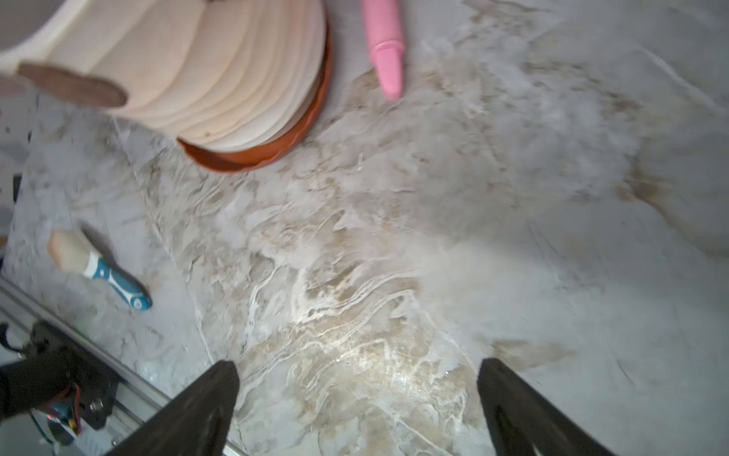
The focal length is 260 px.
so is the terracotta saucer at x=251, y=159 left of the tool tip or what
yes
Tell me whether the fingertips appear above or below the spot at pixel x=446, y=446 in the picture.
The fingertips appear above the spot at pixel x=446, y=446 in the picture.
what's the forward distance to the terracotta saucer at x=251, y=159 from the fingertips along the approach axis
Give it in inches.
8.2 inches along the approach axis.
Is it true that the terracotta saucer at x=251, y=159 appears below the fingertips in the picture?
No.
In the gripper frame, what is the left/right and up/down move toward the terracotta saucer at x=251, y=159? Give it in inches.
The gripper should go 4.6 inches left and 1.0 inches up.
